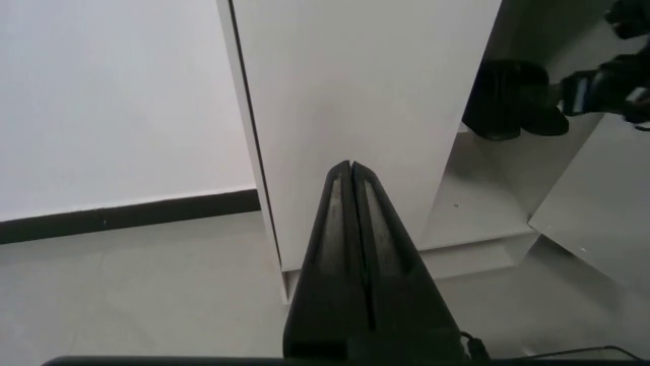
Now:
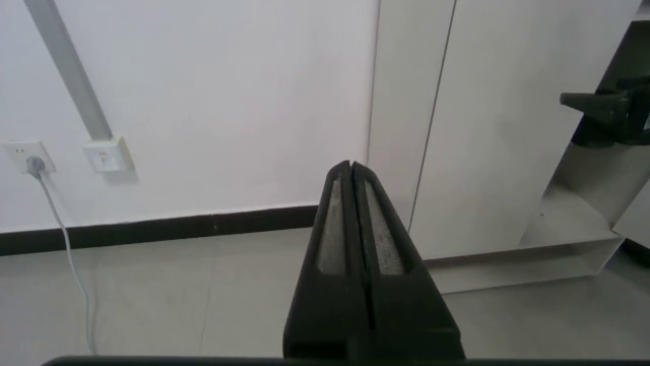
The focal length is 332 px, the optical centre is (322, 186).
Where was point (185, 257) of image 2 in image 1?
[67, 256]
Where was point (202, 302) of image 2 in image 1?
[78, 307]
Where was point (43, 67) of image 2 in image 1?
out of view
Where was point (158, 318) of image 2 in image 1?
[27, 327]
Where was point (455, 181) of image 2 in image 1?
[306, 188]
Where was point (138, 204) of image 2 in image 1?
out of view
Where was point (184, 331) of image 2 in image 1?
[52, 342]
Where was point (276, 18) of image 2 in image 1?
out of view
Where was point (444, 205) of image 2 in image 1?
[302, 214]
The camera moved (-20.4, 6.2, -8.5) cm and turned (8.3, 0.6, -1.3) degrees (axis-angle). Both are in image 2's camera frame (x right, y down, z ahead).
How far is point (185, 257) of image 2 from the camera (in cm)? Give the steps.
Match in image 1: (67, 256)
Lens distortion: small
Without the rotation = (67, 256) rotated by (-8.3, -0.6, 1.3) degrees = (48, 303)
Disparity in x = 48 - 185 = -137 px
Pixels from centre = 48 - 322 = -274 px
Depth = (focal length × move right - pixels from centre × move ahead) / disparity = (332 × (-20.4) - (-274) × (-8.5)) / (-137) = (-6772.8 - 2329) / (-137) = -9101.8 / (-137) = 66.4 cm
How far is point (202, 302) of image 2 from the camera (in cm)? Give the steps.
Match in image 1: (78, 307)
Lens distortion: small
Without the rotation = (78, 307) rotated by (-8.3, -0.6, 1.3) degrees = (53, 360)
Disparity in x = 53 - 202 = -149 px
Pixels from centre = 53 - 322 = -269 px
Depth = (focal length × move right - pixels from centre × move ahead) / disparity = (332 × (-20.4) - (-269) × (-8.5)) / (-149) = (-6772.8 - 2286.5) / (-149) = -9059.3 / (-149) = 60.8 cm
